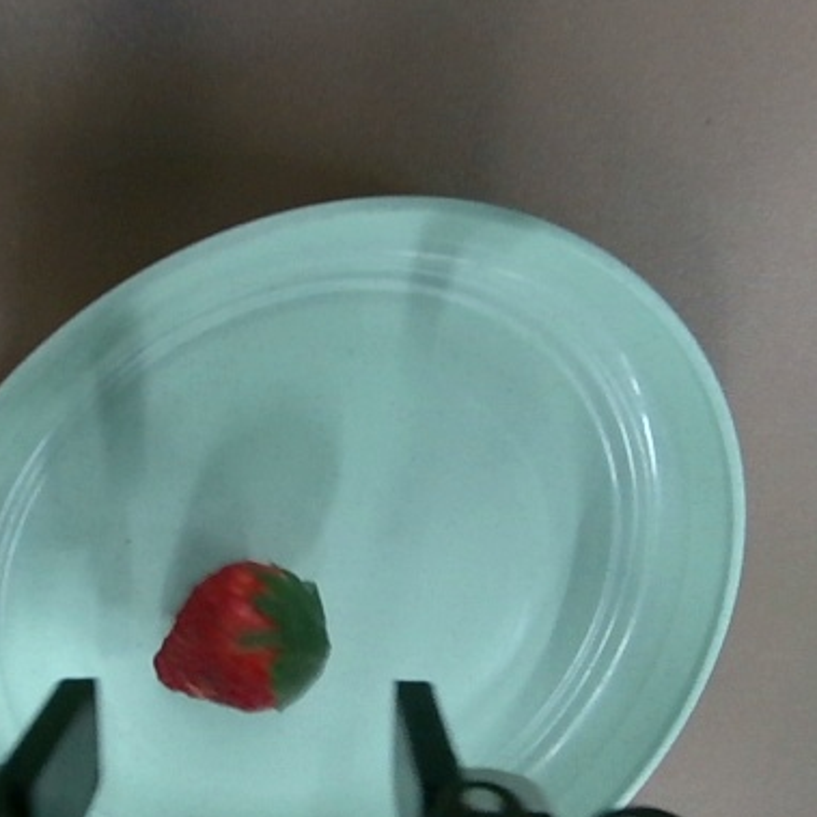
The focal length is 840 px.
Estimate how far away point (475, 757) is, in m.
0.232
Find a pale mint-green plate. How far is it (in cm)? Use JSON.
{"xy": [427, 406], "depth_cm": 19.3}
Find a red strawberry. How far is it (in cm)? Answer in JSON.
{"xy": [244, 645], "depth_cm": 17.3}
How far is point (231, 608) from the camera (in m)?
0.176
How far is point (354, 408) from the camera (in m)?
0.188
